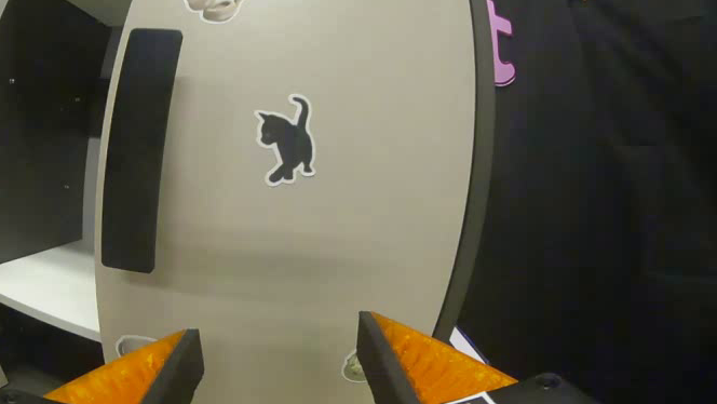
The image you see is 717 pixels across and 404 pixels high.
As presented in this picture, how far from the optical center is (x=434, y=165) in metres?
0.213

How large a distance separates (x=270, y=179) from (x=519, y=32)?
1002 mm

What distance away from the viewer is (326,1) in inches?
7.11

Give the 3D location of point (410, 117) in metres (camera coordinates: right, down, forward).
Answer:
(0.034, -0.057, 0.205)

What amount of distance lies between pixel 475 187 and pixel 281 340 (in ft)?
0.553

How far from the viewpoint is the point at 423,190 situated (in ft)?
0.698

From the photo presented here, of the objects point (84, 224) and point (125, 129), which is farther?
point (84, 224)

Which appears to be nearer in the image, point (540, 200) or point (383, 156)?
point (383, 156)

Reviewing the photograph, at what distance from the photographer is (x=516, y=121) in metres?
0.841

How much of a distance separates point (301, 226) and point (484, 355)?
94.5 cm

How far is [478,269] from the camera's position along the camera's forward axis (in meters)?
0.858

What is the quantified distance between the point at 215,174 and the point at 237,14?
0.109 metres

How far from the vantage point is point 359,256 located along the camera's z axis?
0.675 ft

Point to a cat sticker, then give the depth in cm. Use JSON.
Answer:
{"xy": [285, 140], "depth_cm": 18.3}

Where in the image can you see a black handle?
(137, 149)

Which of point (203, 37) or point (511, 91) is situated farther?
point (511, 91)

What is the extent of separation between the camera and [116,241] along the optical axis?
0.134m

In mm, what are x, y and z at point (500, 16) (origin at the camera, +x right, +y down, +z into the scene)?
(460, -584, 821)

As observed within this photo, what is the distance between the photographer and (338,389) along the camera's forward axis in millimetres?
219
